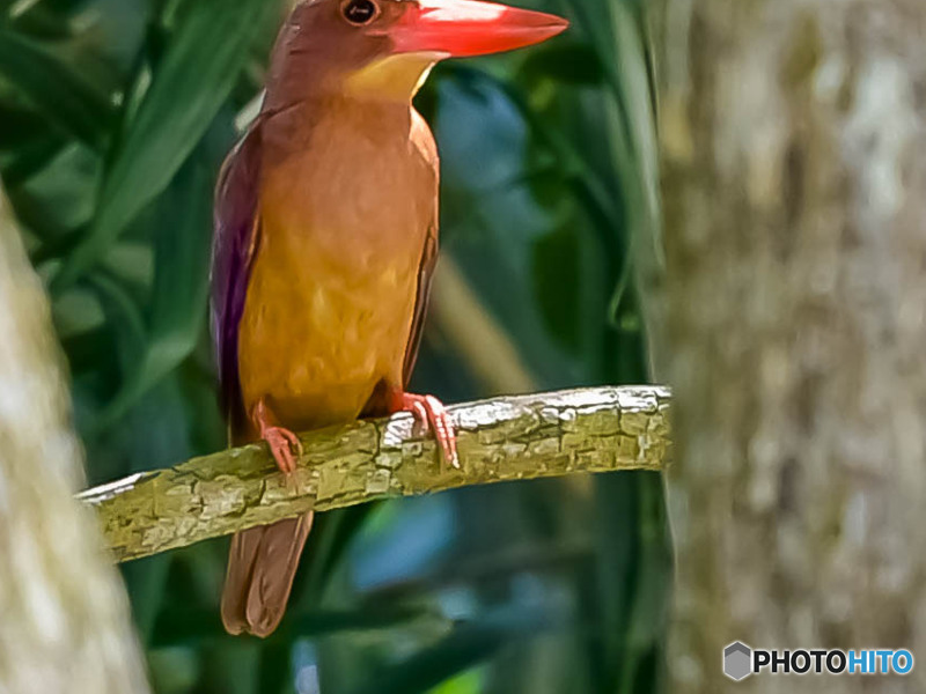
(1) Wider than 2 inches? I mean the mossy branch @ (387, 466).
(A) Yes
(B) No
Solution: B
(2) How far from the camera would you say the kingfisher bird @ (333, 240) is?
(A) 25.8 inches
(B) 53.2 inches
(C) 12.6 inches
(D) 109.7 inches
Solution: A
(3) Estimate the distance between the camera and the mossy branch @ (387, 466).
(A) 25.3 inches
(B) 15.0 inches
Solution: A
